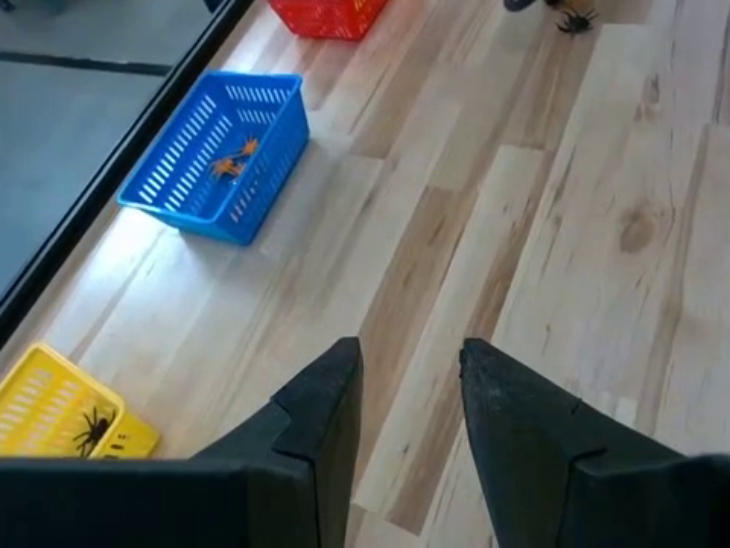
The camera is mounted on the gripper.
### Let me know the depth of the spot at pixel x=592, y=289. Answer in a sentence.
The camera sees the spot at pixel x=592, y=289 at a depth of 12.1 inches.

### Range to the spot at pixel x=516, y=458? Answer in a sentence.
The spot at pixel x=516, y=458 is at a depth of 3.0 inches.

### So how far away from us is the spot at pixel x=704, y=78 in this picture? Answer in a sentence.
By my estimate, the spot at pixel x=704, y=78 is 14.1 inches from the camera.

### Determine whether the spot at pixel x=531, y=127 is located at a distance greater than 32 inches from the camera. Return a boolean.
false

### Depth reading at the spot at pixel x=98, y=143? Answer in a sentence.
The spot at pixel x=98, y=143 sits 84.0 inches from the camera.

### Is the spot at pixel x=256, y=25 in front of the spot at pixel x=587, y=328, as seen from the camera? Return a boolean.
false

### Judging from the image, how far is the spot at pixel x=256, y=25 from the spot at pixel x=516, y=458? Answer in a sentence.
Measured in 3D, the distance from the spot at pixel x=256, y=25 to the spot at pixel x=516, y=458 is 24.2 inches.

